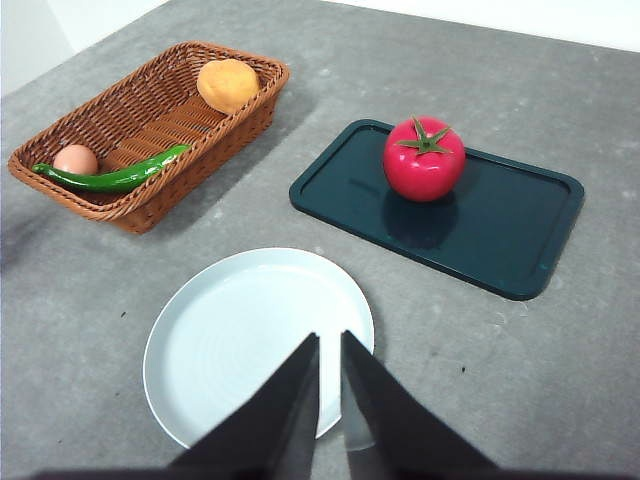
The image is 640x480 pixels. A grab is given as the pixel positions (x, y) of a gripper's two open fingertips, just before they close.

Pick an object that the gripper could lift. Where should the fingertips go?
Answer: [[376, 162], [470, 165]]

